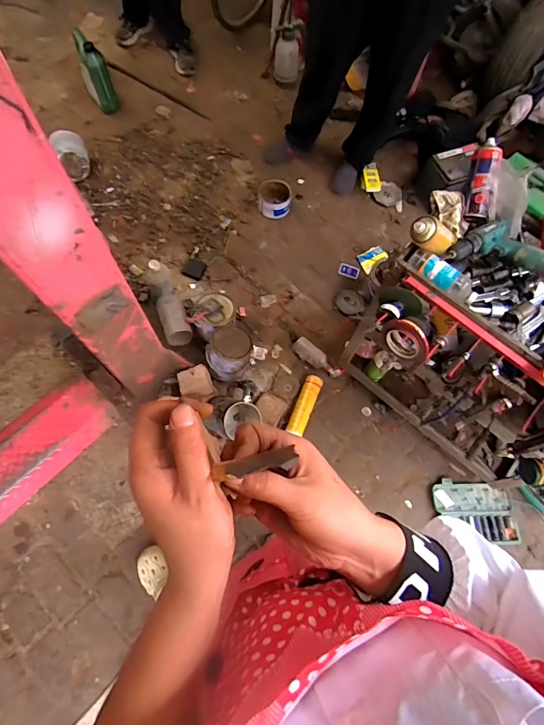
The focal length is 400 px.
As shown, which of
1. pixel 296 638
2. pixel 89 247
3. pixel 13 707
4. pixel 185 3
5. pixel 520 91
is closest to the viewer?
pixel 296 638

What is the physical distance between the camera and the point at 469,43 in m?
1.868

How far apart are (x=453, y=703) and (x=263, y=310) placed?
1559 mm

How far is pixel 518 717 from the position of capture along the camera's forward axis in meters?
0.194

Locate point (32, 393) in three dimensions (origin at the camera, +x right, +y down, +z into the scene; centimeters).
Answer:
(-91.9, 11.7, 152.5)

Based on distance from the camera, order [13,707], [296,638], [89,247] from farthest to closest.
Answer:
[13,707]
[89,247]
[296,638]

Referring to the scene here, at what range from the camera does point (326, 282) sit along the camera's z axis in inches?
69.49

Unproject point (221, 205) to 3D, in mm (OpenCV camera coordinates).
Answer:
(-235, -732, 1852)

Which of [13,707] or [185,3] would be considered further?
[185,3]

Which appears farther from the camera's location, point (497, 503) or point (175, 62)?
point (175, 62)

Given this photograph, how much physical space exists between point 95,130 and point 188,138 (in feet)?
1.539

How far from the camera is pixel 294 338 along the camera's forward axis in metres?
1.638

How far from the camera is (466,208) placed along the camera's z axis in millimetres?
969

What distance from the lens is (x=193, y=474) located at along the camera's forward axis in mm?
251

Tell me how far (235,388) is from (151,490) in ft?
3.898

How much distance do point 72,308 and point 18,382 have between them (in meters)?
0.842

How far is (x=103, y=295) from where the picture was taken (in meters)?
0.958

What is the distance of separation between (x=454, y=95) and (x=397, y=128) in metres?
0.308

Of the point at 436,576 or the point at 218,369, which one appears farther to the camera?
the point at 218,369

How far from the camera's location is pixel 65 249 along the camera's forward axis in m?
0.774

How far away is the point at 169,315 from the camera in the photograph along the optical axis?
152.5cm

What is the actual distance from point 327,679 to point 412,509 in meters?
1.310

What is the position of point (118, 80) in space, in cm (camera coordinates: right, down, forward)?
(-81.2, -149.3, 210.5)
